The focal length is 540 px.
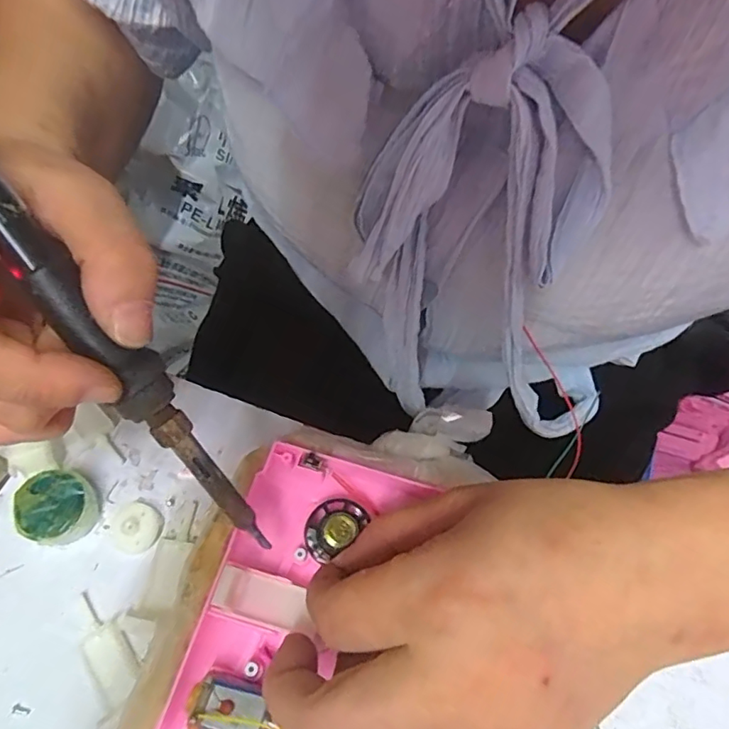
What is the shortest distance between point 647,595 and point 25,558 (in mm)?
256

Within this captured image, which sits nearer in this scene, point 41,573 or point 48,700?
point 48,700

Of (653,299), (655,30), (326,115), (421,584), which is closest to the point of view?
(421,584)

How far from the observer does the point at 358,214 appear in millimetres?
234

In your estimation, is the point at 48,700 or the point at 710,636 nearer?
the point at 710,636

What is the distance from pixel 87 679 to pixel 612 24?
0.31 meters

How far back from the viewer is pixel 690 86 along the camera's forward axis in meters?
0.18

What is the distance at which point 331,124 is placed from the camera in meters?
0.20

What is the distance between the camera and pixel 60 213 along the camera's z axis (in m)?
0.17

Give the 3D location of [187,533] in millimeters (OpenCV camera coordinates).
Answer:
(-84, 81, 251)

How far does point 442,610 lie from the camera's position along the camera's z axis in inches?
5.58

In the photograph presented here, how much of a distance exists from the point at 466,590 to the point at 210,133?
747mm

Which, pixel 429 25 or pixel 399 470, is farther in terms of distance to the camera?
pixel 399 470

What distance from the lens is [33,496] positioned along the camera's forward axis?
239 mm

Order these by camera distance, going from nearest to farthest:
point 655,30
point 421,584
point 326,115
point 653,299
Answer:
point 421,584 → point 655,30 → point 326,115 → point 653,299

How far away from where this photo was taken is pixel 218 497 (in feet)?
0.62

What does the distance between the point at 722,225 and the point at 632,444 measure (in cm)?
24.5

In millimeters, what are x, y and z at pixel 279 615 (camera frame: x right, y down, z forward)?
(-33, 98, 204)

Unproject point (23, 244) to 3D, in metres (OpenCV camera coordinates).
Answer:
(-0.099, -0.034, 0.158)

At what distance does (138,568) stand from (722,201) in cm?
27.6

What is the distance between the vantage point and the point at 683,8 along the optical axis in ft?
0.53

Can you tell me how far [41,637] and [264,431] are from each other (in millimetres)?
134

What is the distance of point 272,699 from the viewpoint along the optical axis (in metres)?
0.16
